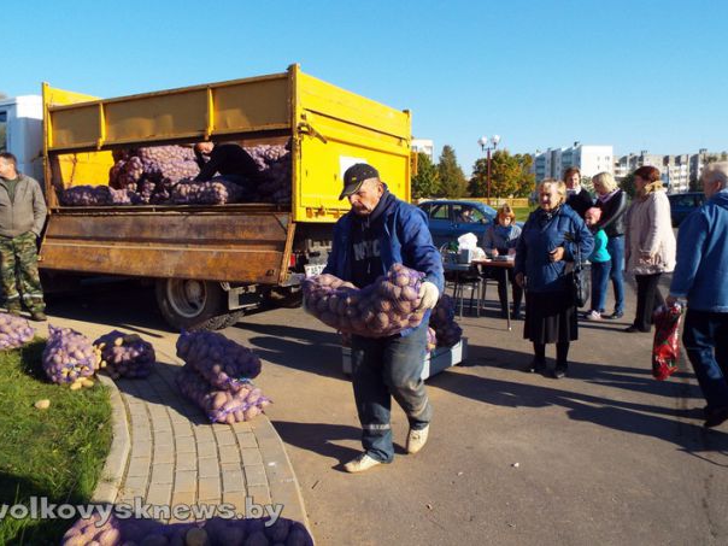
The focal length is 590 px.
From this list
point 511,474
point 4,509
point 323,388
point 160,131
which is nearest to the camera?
point 4,509

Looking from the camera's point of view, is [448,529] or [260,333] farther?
[260,333]

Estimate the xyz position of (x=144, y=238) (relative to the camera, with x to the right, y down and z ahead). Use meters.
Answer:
(-2.64, -0.42, 7.03)

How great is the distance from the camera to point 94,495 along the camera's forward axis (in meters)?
2.85

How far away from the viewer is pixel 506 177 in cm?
5827

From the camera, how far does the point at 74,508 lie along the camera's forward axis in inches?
108

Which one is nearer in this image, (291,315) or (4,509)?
(4,509)

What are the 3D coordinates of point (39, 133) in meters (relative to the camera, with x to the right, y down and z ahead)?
(-4.75, -2.05, 8.51)

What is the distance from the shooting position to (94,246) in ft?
24.3

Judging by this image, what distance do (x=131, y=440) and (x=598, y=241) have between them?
21.0ft

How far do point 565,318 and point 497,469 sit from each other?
2.10m

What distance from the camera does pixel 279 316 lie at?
8.27m

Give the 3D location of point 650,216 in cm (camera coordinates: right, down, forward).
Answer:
(328, -65, 687)

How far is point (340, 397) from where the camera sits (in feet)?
16.3

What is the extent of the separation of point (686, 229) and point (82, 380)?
15.1 ft

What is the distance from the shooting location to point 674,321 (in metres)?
4.42

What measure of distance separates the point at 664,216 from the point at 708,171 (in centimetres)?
284

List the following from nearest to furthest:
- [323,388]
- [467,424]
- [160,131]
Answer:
1. [467,424]
2. [323,388]
3. [160,131]

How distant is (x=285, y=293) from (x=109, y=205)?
8.47 ft

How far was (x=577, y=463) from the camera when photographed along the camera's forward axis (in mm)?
3726

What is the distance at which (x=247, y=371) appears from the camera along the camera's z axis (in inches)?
169

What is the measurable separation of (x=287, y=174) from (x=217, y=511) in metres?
4.28

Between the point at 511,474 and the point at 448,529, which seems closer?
the point at 448,529
